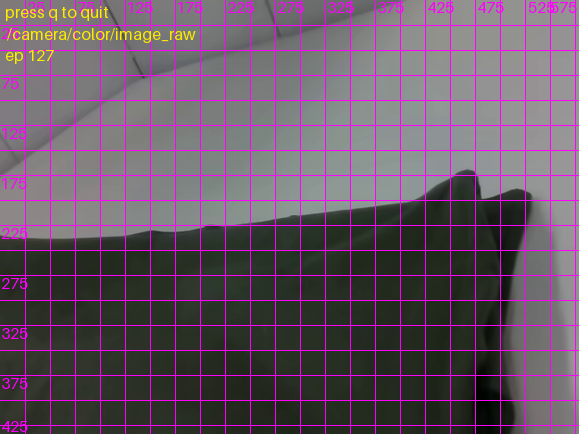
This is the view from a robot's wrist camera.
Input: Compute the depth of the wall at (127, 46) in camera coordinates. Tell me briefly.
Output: 127.5 centimeters or so.
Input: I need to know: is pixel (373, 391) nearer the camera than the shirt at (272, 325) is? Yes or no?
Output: yes
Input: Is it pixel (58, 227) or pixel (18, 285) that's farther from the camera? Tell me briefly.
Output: Pixel (58, 227) lies farther out.
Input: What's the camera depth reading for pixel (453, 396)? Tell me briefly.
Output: Looks like 24.1 centimeters.
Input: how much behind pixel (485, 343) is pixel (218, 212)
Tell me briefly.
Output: Pixel (218, 212) is farther by 24.9 centimeters.
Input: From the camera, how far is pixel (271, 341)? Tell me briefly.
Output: Looks like 31.2 centimeters.
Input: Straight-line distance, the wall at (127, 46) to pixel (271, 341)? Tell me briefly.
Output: It's about 113.5 centimeters.
